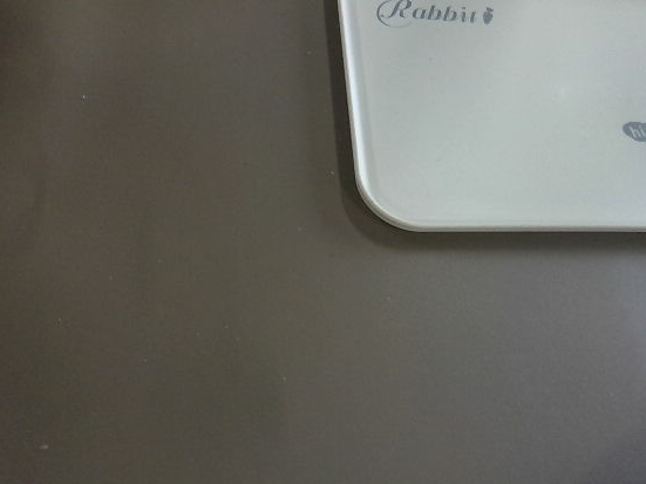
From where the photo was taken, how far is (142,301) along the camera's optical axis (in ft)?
0.888

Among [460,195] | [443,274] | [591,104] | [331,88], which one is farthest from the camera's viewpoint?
[591,104]

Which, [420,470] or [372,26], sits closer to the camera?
[420,470]

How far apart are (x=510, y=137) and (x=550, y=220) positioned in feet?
0.203

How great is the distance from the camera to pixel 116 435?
24.3cm

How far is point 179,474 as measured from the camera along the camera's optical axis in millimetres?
240

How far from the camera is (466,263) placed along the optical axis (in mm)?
306

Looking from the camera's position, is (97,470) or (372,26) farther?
(372,26)

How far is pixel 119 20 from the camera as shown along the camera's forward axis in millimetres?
344

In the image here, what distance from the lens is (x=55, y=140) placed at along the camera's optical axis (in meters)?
0.302

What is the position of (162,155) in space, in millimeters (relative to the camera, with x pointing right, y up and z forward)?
(-90, 49, 308)

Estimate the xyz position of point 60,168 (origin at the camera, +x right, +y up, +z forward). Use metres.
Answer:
(-0.142, 0.040, 0.295)

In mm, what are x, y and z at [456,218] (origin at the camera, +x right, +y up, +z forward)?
(77, 14, 315)

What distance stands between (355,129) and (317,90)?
0.139 ft

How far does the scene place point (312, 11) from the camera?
1.220ft

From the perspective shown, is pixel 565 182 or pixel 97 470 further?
pixel 565 182

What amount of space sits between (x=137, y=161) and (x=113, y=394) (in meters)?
0.127

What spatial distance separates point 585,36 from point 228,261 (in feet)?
1.024

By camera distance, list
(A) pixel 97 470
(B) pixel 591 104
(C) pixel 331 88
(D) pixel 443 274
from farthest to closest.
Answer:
1. (B) pixel 591 104
2. (C) pixel 331 88
3. (D) pixel 443 274
4. (A) pixel 97 470

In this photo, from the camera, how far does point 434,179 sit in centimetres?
32.5

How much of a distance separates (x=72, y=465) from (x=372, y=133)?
23.6cm

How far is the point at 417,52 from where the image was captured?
368 mm

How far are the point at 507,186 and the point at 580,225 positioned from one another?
47 millimetres
